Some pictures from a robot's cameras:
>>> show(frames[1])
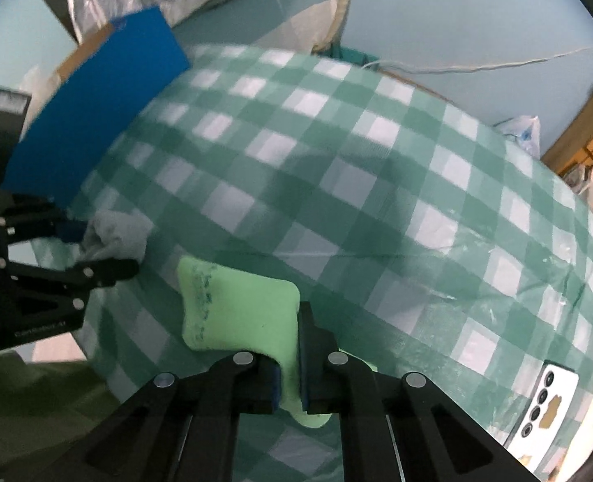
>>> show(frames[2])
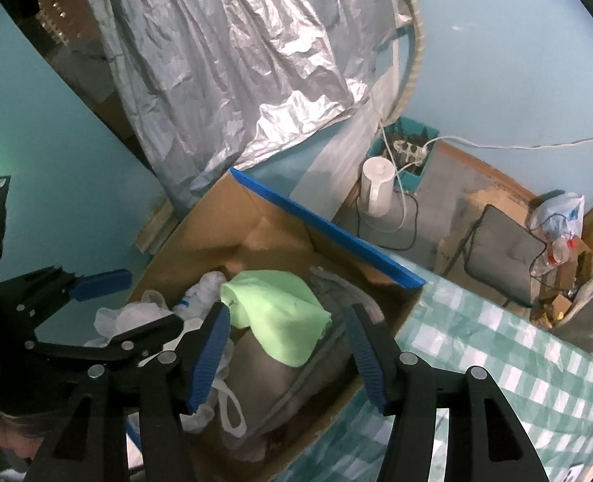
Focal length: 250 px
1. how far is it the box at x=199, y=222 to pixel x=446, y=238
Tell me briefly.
~1.026 meters
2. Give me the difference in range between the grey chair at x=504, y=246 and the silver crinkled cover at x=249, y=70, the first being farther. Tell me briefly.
0.324 meters, approximately.
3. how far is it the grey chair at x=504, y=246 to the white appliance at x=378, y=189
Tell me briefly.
approx 0.504 meters
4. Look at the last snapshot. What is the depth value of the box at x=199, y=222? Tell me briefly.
It's about 0.265 meters away.
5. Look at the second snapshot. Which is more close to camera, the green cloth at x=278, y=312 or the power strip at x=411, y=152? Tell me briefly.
Pretty sure it's the green cloth.
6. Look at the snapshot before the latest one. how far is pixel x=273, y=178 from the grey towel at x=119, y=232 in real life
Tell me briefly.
Approximately 0.118 meters.
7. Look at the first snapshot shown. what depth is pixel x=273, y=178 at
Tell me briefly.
0.184 meters, roughly.
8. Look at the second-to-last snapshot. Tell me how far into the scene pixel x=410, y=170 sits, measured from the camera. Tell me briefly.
About 0.171 meters from the camera.
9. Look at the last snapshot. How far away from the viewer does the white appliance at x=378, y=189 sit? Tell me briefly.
Its depth is about 0.857 meters.
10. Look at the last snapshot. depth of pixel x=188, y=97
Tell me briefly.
Pixel x=188, y=97 sits about 0.278 meters away.
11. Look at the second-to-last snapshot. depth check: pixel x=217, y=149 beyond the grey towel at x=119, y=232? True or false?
true
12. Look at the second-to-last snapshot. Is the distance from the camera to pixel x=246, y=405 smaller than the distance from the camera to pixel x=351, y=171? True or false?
true
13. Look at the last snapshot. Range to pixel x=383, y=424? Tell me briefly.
Estimated at 0.216 meters.
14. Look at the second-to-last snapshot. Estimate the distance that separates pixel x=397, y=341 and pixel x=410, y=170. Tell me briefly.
They're about 0.121 meters apart.
